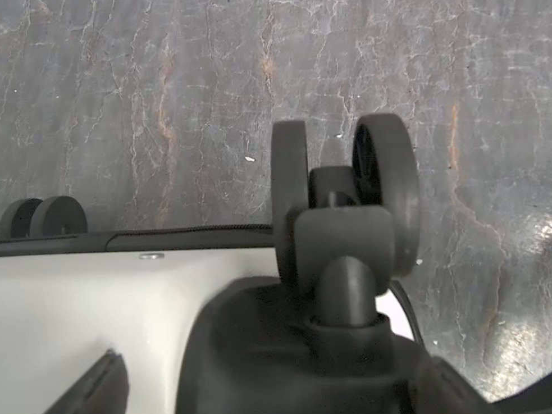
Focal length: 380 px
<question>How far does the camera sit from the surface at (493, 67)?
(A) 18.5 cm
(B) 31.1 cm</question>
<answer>(B)</answer>
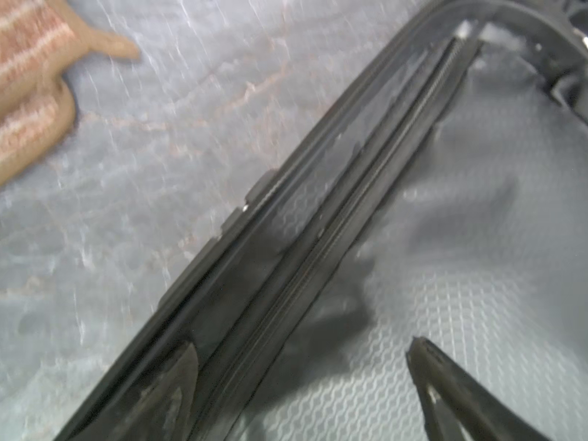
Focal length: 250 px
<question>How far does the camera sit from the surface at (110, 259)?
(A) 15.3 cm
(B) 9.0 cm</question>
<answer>(A)</answer>
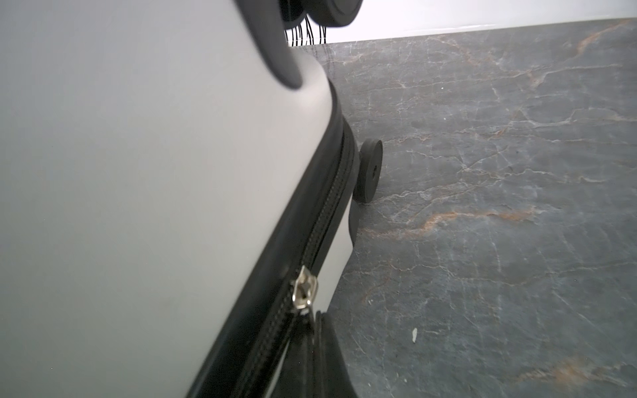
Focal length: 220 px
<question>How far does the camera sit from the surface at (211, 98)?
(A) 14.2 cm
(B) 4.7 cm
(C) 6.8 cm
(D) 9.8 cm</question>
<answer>(B)</answer>
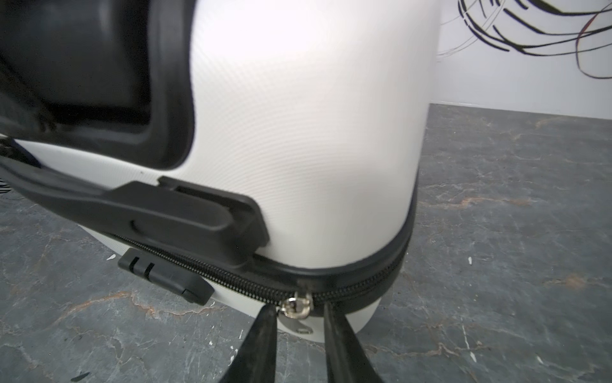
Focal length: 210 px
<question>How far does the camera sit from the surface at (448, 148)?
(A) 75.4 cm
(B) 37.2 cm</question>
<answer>(B)</answer>
